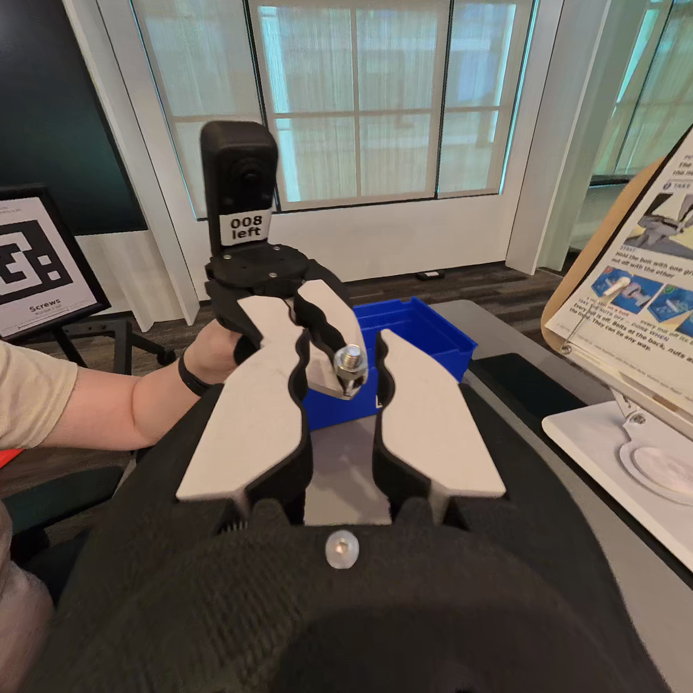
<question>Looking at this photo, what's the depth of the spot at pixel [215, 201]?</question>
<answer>7.5 in</answer>
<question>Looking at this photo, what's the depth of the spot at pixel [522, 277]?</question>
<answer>118.5 in</answer>
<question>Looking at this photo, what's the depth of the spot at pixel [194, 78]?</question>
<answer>82.5 in</answer>
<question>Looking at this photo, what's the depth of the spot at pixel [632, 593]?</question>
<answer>10.3 in</answer>
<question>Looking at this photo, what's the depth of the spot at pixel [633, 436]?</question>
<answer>15.5 in</answer>
